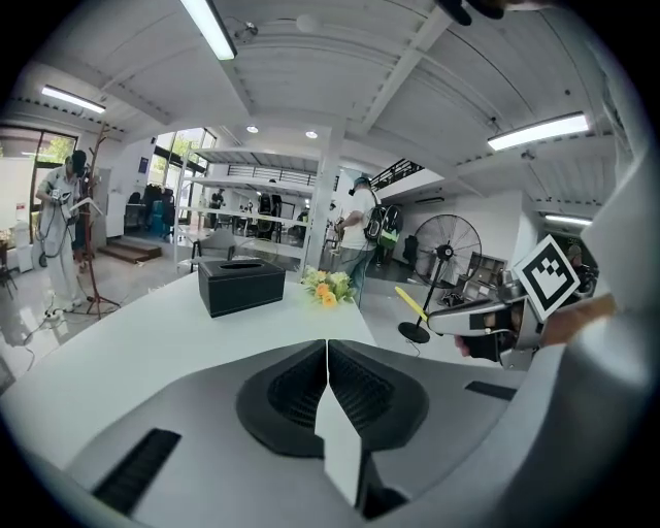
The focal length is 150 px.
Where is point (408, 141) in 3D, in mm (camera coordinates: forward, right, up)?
(2172, 1450, 2218)

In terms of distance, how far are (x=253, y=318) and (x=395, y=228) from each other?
138.8 centimetres

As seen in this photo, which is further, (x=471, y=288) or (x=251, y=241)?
(x=471, y=288)

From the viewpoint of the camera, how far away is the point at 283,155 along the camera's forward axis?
1.71 m

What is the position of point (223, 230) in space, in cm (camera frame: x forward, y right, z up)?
(178.7, -136.7, 45.5)

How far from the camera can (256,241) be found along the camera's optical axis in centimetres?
212.0

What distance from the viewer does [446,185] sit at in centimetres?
326.0

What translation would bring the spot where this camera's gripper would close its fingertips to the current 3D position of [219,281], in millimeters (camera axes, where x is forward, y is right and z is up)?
(174, -233, 21)

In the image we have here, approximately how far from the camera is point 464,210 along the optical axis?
125.95 inches

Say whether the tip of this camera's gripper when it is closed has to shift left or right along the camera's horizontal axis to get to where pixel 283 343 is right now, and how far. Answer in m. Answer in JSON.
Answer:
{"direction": "left", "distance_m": 0.096}

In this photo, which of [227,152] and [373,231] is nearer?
[373,231]

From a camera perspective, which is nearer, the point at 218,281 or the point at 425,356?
the point at 218,281

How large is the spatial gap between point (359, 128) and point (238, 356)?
10.101 ft

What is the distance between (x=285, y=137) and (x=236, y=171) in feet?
11.61

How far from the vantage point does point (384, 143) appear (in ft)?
7.19

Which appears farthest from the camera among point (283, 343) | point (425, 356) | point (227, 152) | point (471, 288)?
point (471, 288)

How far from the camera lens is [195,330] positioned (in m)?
0.24

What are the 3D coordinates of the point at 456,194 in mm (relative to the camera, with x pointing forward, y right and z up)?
(3433, 3617, 2003)

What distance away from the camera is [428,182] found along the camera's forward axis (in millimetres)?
3086

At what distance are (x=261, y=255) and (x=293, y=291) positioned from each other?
1.51 m

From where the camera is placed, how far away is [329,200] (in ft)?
7.62

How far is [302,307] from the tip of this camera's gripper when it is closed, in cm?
33.2

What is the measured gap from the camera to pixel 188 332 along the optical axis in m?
0.23

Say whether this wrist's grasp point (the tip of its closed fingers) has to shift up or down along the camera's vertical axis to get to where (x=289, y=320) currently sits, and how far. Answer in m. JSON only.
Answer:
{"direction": "down", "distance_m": 0.080}

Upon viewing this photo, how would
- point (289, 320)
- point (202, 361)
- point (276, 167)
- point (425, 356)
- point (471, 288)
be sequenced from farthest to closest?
1. point (471, 288)
2. point (276, 167)
3. point (425, 356)
4. point (289, 320)
5. point (202, 361)

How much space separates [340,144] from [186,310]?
9.055 feet

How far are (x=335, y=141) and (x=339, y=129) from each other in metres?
0.24
